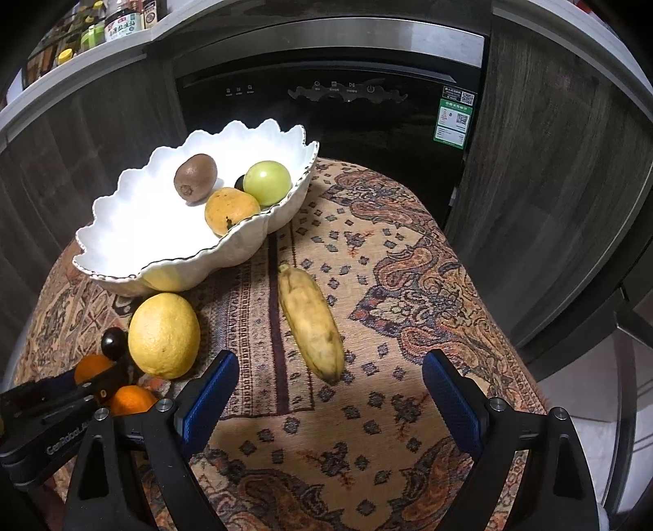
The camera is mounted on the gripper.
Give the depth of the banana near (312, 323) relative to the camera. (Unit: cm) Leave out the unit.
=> 15.4
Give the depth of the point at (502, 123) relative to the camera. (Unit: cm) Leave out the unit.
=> 22.3
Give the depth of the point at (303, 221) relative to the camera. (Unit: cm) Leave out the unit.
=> 25.0
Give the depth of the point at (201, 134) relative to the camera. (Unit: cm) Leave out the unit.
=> 29.0
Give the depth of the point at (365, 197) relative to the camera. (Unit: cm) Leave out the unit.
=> 27.2
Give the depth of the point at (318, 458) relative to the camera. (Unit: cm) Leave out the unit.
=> 12.1
